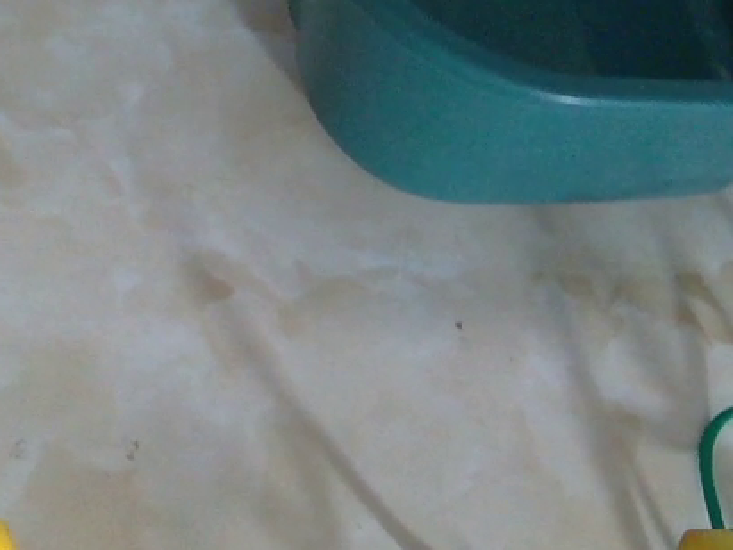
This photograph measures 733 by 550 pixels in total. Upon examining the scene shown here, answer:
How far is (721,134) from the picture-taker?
15.0 cm

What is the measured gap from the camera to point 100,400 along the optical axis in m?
0.147

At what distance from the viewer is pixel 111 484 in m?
0.142

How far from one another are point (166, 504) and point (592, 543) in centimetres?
9.8

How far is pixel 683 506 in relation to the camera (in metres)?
0.172

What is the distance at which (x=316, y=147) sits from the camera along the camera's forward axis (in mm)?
185

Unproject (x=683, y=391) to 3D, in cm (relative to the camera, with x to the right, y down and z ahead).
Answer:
(8.2, 3.0, 18.4)

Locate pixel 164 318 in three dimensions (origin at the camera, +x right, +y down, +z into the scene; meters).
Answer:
(-0.046, 0.010, 0.158)

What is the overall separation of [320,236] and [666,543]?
4.38 inches

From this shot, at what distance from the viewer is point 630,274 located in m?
0.194

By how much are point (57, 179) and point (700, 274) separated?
0.564 feet

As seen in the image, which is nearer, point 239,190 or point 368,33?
point 368,33

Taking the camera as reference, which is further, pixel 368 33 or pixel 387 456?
pixel 387 456

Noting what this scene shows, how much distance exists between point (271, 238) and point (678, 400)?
0.112m

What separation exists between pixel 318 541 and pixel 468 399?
4.9 centimetres

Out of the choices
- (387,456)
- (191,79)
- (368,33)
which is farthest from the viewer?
(191,79)

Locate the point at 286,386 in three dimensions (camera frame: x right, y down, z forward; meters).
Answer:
(-0.018, 0.025, 0.159)

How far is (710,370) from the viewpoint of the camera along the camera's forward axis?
188mm

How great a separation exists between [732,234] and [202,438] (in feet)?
0.527

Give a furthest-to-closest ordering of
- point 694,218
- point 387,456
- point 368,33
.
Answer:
1. point 694,218
2. point 387,456
3. point 368,33

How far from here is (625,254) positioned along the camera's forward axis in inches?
7.72

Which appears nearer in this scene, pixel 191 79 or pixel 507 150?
pixel 507 150

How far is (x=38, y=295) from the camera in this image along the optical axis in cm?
15.3
